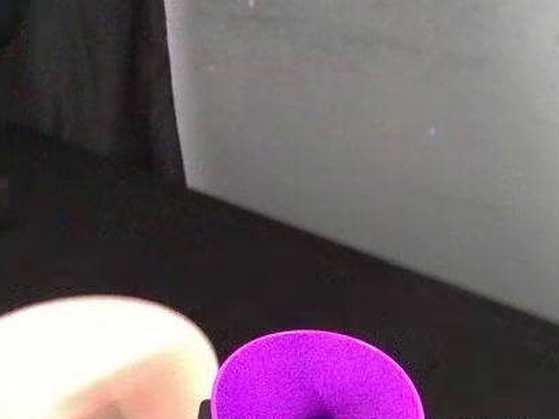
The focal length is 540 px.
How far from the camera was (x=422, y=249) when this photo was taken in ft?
2.631

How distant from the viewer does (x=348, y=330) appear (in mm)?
403

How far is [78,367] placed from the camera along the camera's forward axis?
0.971ft

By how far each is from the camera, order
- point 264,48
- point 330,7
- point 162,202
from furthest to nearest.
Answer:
point 264,48 > point 330,7 > point 162,202

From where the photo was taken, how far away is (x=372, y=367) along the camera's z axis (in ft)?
0.505

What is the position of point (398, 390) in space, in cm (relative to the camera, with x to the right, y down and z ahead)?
(3.3, 5.0, 14.9)

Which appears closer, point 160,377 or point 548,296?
point 160,377

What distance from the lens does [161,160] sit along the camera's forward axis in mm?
917

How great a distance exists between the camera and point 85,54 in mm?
886

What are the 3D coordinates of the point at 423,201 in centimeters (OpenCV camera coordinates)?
(20.5, -1.1, 77.4)

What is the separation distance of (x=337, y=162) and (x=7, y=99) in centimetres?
54.6

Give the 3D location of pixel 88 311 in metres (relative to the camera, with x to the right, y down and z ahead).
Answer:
(-0.105, 0.056, 0.293)

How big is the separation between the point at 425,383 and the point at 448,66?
1.525 ft

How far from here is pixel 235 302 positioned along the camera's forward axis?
430mm

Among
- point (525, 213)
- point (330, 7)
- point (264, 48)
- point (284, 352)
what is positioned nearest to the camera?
point (284, 352)

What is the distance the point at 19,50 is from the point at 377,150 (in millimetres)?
587

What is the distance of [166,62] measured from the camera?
862 mm

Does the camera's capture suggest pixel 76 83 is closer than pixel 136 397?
No

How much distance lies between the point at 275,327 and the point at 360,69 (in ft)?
1.562

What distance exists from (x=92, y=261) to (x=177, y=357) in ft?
0.751

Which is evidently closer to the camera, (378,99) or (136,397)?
(136,397)

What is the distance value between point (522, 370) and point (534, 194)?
14.69 inches

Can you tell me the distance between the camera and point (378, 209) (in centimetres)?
82.4
